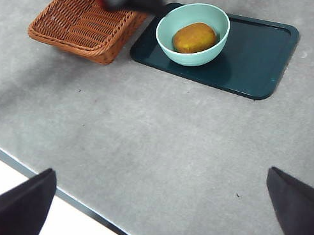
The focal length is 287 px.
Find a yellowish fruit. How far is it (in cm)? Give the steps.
Position in the image: (195, 37)
Edges: (173, 45), (213, 31)
Apparent size = sqrt((213 - 173)^2 + (45 - 31)^2) = 42 px
Physical size ≈ 6.8 cm
Depth = focal length * physical size / apparent size = 287 * 6.8 / 42 = 46.5 cm
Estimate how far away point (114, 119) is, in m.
0.466
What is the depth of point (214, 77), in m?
0.471
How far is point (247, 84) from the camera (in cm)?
45.1
